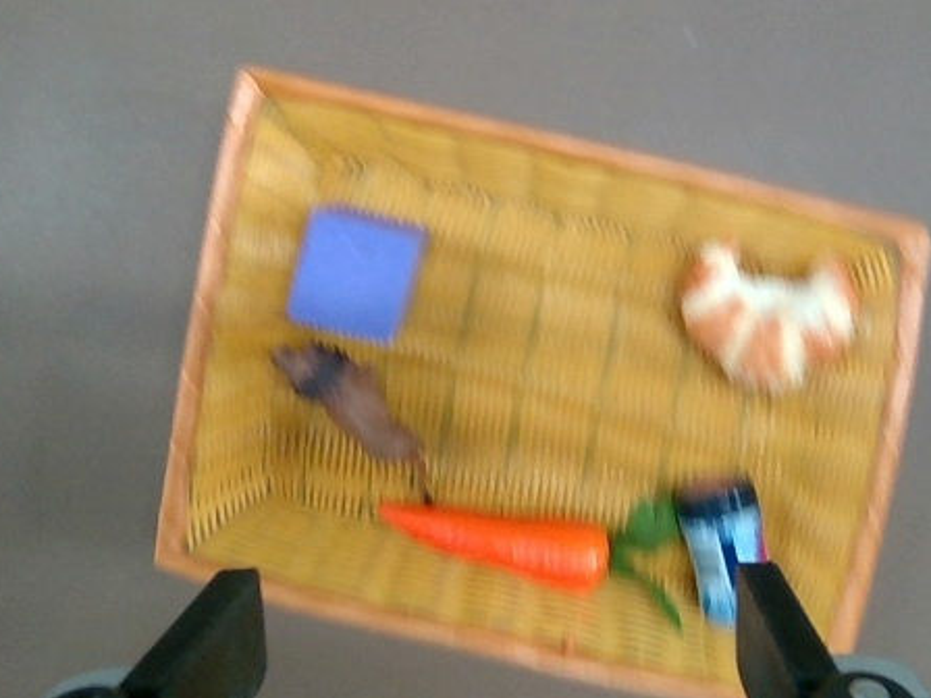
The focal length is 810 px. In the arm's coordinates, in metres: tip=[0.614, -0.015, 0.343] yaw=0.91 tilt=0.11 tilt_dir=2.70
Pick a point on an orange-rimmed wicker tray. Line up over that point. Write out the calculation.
Orange-rimmed wicker tray: at (547, 374)
Where the gripper would land: (546, 374)
Gap right in the image ≈ 0.001 m
Gap up in the image ≈ -0.001 m
Image right, in the arm's axes = (cos(yaw), sin(yaw)) = (cos(0.91), sin(0.91)) = (0.614, 0.790)
Image up, in the arm's axes = (-sin(yaw), cos(yaw)) = (-0.790, 0.614)
Move = gap right × image right + gap up × image up = 0.001 × (0.614, 0.790) + (-0.001) × (-0.790, 0.614) = (0.001, 0.000) m
Target = tip + move = (0.614, -0.015) + (0.001, 0.000) = (0.615, -0.015) m
Length of the move = √(0.001² + 0.000²) = 0.001 m
Lined up already (within 0.02 m)? 0.001 < 0.02, so yes
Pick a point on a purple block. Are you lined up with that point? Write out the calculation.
Purple block: at (354, 281)
Where the gripper would land: (546, 374)
Gap right in the image ≈ -0.101 m
Gap up in the image ≈ 0.060 m
Image right, in the arm's axes = (cos(yaw), sin(yaw)) = (cos(0.91), sin(0.91)) = (0.614, 0.790)
Image up, in the arm's axes = (-sin(yaw), cos(yaw)) = (-0.790, 0.614)
Move = gap right × image right + gap up × image up = -0.101 × (0.614, 0.790) + 0.060 × (-0.790, 0.614) = (-0.109, -0.043) m
Target = tip + move = (0.614, -0.015) + (-0.109, -0.043) = (0.505, -0.058) m
Length of the move = √((-0.109)² + (-0.043)²) = 0.117 m
Lined up (within 0.02 m)? 0.117 ≥ 0.02, so no
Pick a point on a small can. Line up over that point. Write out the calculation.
Small can: at (720, 514)
Where the gripper would land: (546, 374)
Gap right in the image ≈ 0.099 m
Gap up in the image ≈ -0.077 m
Image right, in the arm's axes = (cos(yaw), sin(yaw)) = (cos(0.91), sin(0.91)) = (0.614, 0.790)
Image up, in the arm's axes = (-sin(yaw), cos(yaw)) = (-0.790, 0.614)
Move = gap right × image right + gap up × image up = 0.099 × (0.614, 0.790) + (-0.077) × (-0.790, 0.614) = (0.122, 0.031) m
Target = tip + move = (0.614, -0.015) + (0.122, 0.031) = (0.736, 0.016) m
Length of the move = √(0.122² + 0.031²) = 0.126 m
Lined up already (within 0.02 m)? 0.126 ≥ 0.02, so no
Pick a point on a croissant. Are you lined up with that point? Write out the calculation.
Croissant: at (769, 331)
Where the gripper would land: (546, 374)
Gap right in the image ≈ 0.128 m
Gap up in the image ≈ 0.028 m
Image right, in the arm's axes = (cos(yaw), sin(yaw)) = (cos(0.91), sin(0.91)) = (0.614, 0.790)
Image up, in the arm's axes = (-sin(yaw), cos(yaw)) = (-0.790, 0.614)
Move = gap right × image right + gap up × image up = 0.128 × (0.614, 0.790) + 0.028 × (-0.790, 0.614) = (0.056, 0.118) m
Target = tip + move = (0.614, -0.015) + (0.056, 0.118) = (0.670, 0.103) m
Length of the move = √(0.056² + 0.118²) = 0.131 m
Lined up (within 0.02 m)? 0.131 ≥ 0.02, so no
